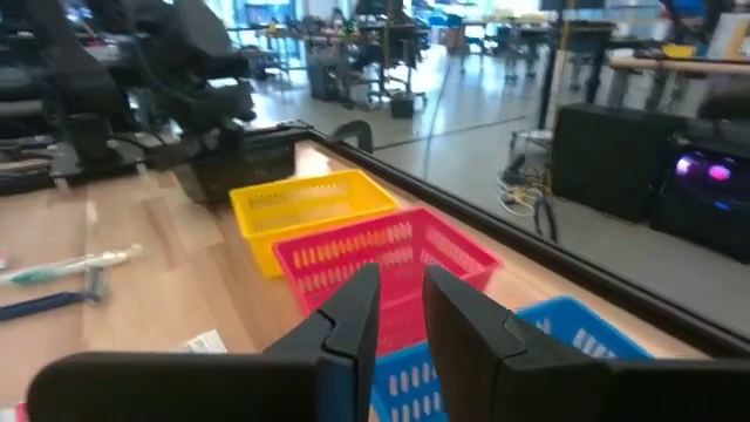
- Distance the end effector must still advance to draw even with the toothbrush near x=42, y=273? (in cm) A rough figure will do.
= 23
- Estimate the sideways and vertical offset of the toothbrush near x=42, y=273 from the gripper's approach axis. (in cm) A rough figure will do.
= left: 33 / down: 13
